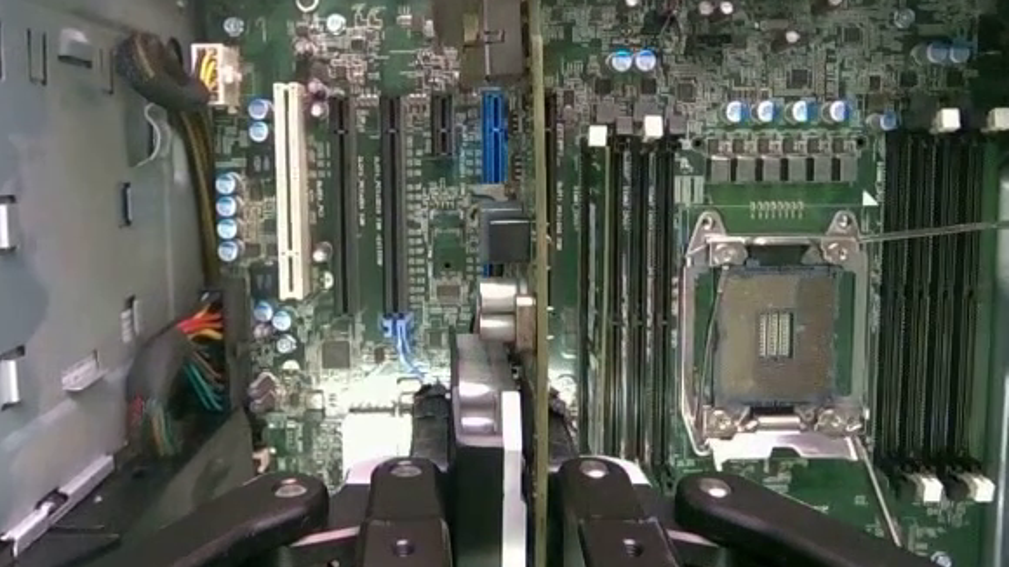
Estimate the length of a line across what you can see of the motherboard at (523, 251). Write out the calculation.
True span ≈ 31.7 cm
Edges: (218, 251), (994, 251)
Span in pixels = 994 - 218 = 776 px
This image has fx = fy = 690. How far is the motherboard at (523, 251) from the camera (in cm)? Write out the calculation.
Depth = focal length · true span / span in pixels = 690 · 31.7 / 776 = 28.2 cm
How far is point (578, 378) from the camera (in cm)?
28.4
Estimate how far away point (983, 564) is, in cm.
28.6
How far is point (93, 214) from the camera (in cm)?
20.6
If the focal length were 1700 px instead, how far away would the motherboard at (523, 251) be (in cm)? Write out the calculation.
Depth = focal length · true span / span in pixels = 1700 · 31.7 / 776 = 69.4 cm
